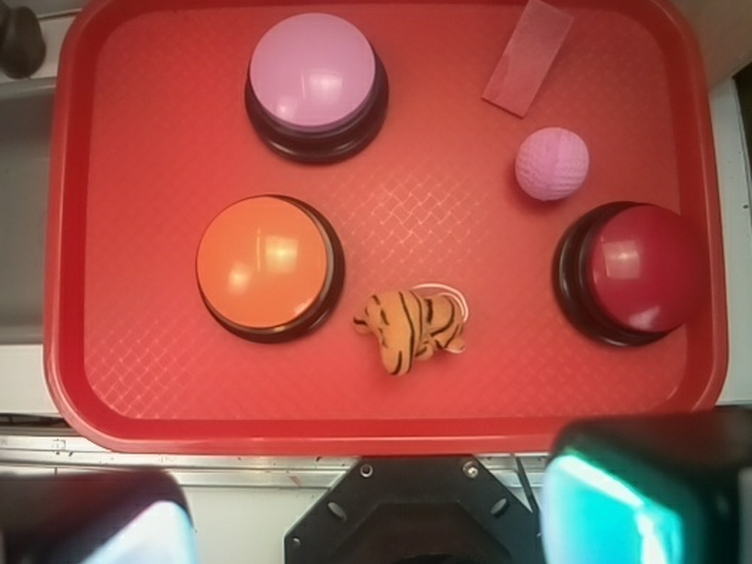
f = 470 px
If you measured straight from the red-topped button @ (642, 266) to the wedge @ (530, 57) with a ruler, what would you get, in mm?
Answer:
144 mm
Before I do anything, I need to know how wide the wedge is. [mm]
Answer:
30 mm
